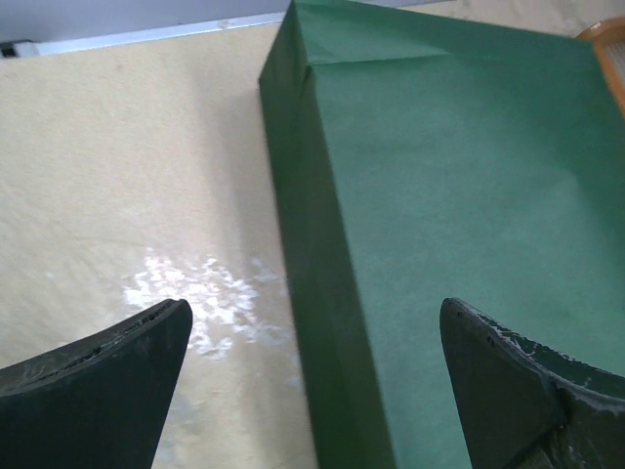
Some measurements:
<question>What depth does the camera see pixel column 141, row 138 at? No need to be exact.</question>
<answer>259 millimetres</answer>
<question>Pixel column 341, row 39 further away than pixel column 599, row 75?</question>
<answer>No</answer>
<question>Tell me if pixel column 435, row 381 is farther away than pixel column 66, row 266.</question>
<answer>No</answer>
<question>does the camera sit more than 400 millimetres from pixel column 623, row 114</question>
<answer>No</answer>
<question>What distance is pixel column 38, row 33 from the camera at? No need to be exact.</question>
<answer>264 millimetres</answer>
